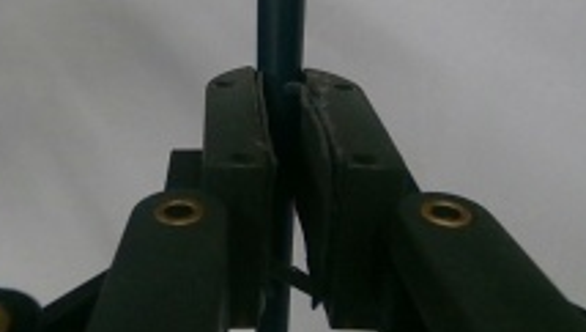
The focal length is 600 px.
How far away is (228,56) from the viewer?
9.53 inches

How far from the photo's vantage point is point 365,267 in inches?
3.12

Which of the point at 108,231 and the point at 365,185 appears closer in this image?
the point at 365,185

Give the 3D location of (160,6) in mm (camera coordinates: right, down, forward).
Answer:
(-61, -73, 264)

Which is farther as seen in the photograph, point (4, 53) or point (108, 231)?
point (4, 53)

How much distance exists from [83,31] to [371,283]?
0.22m

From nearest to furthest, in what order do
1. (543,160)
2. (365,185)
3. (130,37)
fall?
1. (365,185)
2. (543,160)
3. (130,37)

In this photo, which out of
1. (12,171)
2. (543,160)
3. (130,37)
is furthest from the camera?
(130,37)

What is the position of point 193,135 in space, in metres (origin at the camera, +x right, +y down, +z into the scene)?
(-0.038, -0.012, 0.224)

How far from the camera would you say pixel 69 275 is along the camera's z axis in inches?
7.91

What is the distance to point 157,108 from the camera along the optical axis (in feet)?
0.77

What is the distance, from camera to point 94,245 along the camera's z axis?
8.10 inches

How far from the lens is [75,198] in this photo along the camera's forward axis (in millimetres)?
216

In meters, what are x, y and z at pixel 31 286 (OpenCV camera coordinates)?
(-0.090, 0.042, 0.201)

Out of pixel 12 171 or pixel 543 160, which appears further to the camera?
pixel 12 171

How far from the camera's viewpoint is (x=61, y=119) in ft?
0.78

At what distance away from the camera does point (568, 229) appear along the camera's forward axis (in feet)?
0.61

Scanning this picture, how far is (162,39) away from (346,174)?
19.9 cm

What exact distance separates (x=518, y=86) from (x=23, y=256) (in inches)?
7.29

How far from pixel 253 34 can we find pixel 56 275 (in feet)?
0.40

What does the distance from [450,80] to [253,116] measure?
155 mm

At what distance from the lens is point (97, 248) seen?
205mm
